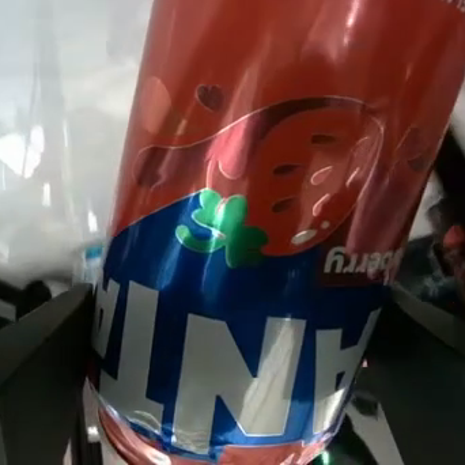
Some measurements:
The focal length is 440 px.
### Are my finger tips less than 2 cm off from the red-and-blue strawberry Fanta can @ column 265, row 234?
no

